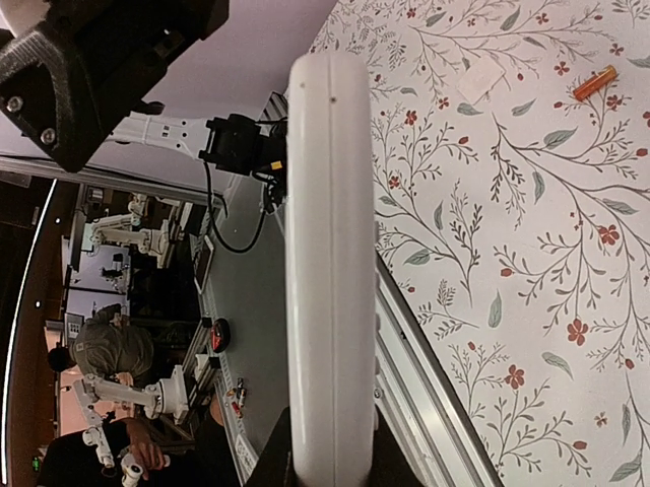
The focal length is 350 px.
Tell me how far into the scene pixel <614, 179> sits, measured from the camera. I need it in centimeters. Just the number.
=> 18.8
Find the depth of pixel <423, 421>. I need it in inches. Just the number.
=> 11.7
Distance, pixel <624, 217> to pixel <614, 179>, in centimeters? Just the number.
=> 2.9
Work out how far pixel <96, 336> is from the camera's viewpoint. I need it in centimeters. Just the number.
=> 222.1
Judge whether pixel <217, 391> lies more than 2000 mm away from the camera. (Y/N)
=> N.
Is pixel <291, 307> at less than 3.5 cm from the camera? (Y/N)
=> N.
